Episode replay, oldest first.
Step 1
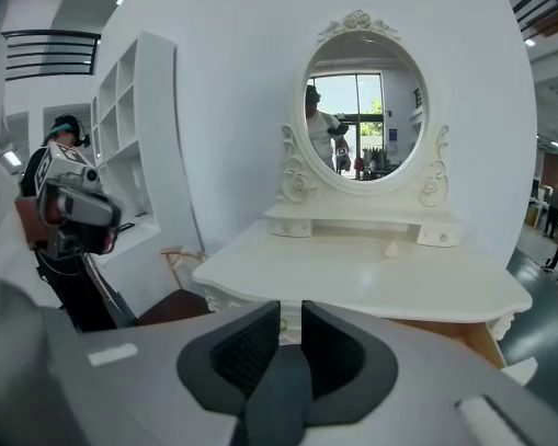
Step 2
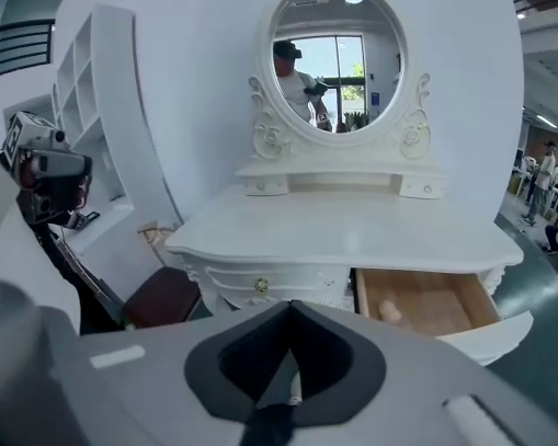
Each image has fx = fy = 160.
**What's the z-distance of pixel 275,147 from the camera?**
603 millimetres

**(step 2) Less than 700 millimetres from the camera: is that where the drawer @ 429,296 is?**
yes

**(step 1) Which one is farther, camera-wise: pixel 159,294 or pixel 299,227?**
pixel 159,294

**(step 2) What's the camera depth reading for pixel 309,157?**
594 millimetres

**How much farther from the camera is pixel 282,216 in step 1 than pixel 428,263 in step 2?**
327 millimetres

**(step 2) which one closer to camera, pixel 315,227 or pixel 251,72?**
pixel 315,227

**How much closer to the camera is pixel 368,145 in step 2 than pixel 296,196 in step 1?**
150 millimetres

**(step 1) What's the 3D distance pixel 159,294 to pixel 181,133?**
941 millimetres

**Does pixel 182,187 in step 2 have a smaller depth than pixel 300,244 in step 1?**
no

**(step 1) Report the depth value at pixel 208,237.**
1050 millimetres

